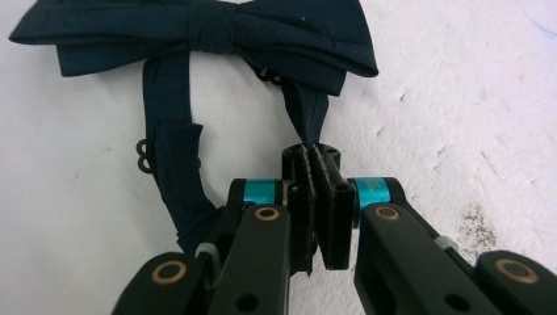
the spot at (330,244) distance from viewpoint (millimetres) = 81
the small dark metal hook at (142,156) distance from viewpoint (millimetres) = 110
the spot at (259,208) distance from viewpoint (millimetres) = 73
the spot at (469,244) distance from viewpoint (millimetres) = 121
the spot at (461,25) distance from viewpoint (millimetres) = 134
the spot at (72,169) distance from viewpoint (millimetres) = 107
